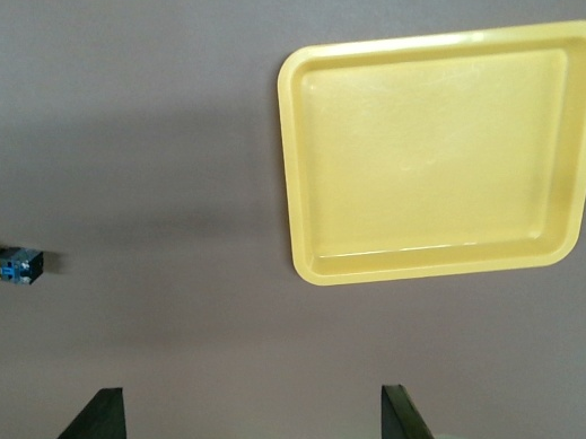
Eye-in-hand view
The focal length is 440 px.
If I drew a straight line from the point at (335,304) to the point at (514,151), how long would it be?
a. 27.4 centimetres
b. 40.7 centimetres
a.
How far is the point at (396,239) away from the point at (434,334)?
a. 23.1 centimetres
b. 6.2 centimetres
c. 14.9 centimetres
d. 9.6 centimetres
c.
Kindly provide the distance between the point at (128,368) and the point at (211,221).
a. 24.5 centimetres
b. 38.0 centimetres
a.
Depth to the point at (128,368), please.
a. 27.8 centimetres
b. 57.7 centimetres
b.
What's the camera depth reading for the point at (57,433)?
a. 27.8 centimetres
b. 61.1 centimetres
c. 12.6 centimetres
b.
